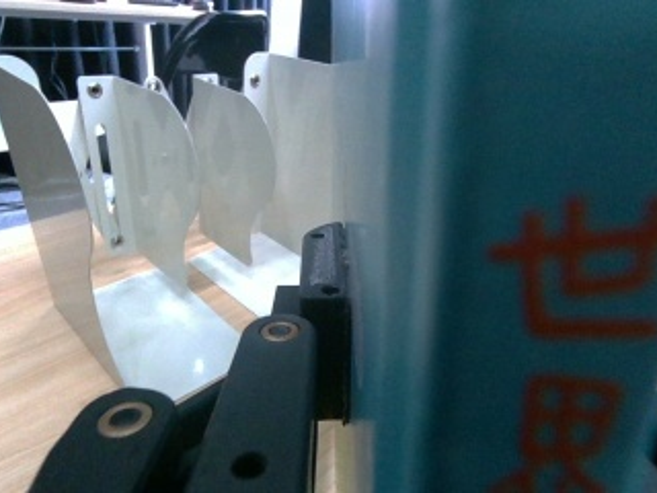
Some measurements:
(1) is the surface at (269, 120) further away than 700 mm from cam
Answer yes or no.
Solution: No.
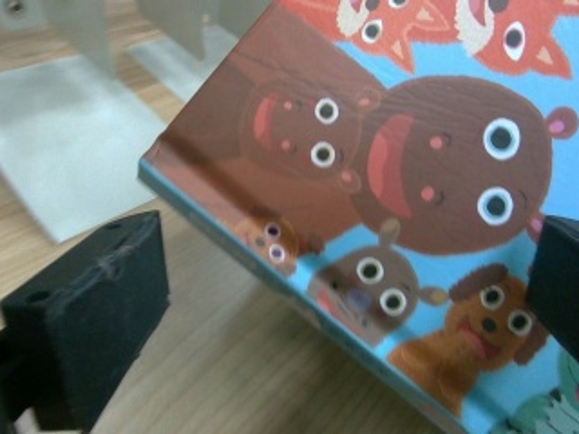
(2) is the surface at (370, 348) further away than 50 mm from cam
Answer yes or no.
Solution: Yes.
